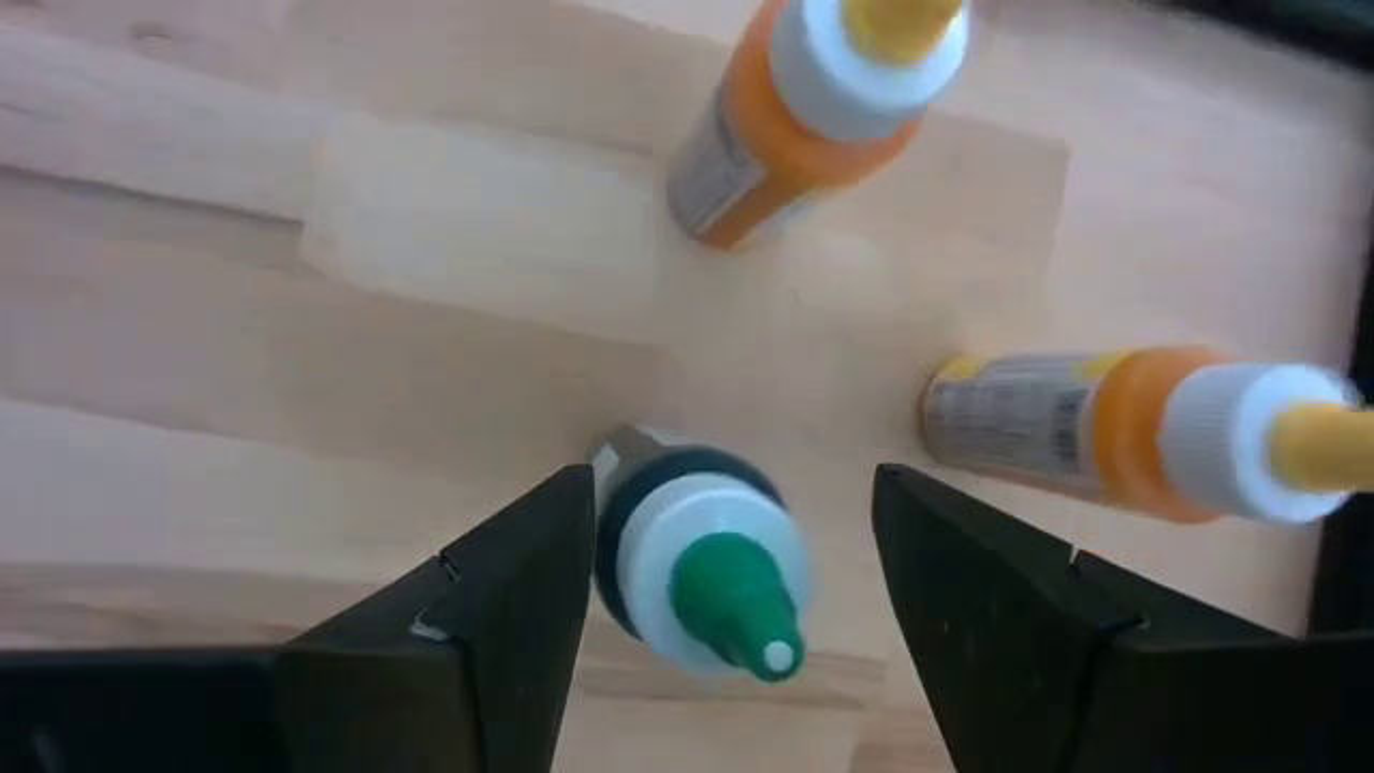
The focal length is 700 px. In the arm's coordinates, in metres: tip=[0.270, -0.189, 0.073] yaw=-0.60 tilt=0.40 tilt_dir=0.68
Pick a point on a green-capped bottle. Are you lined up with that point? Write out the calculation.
Green-capped bottle: pixel (698, 563)
Spot straight below the gripper: (752, 501)
Gap right in the picture ~ -0.010 m
Gap up in the picture ~ -0.008 m
Picture right, in the arm's axes = (cos(yaw), sin(yaw)) = (cos(-0.60), sin(-0.60)) = (0.825, -0.565)
Picture up, in the arm's axes = (-sin(yaw), cos(yaw)) = (0.565, 0.825)
Move = gap right * picture right + gap up * picture up = -0.010 * (0.825, -0.565) + (-0.008) * (0.565, 0.825) = (-0.013, -0.001) m
New position = tip + move = (0.270, -0.189) + (-0.013, -0.001) = (0.257, -0.190) m
Distance to move = sqrt((-0.013)**2 + (-0.001)**2) = 0.013 m
Lined up (within 0.02 m)? 0.013 < 0.02, so yes
